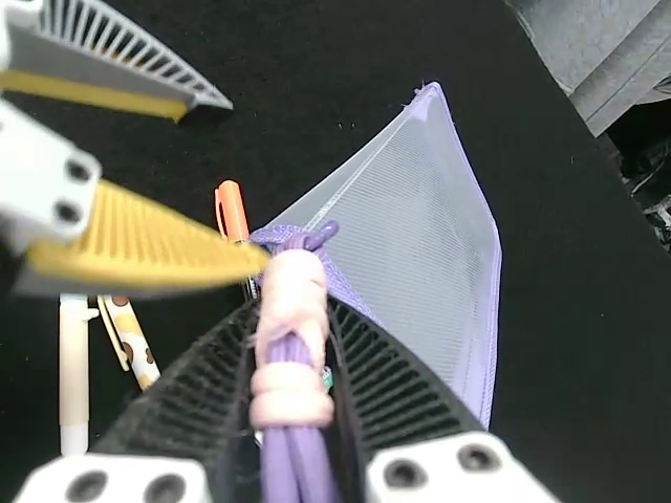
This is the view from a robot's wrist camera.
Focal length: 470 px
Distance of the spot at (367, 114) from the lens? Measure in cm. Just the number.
33.5
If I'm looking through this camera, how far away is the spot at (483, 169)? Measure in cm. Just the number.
35.7
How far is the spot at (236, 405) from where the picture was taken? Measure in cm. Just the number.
9.2
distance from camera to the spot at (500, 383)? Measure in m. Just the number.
0.308
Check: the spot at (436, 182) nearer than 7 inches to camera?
No
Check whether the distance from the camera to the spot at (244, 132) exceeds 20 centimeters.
Yes
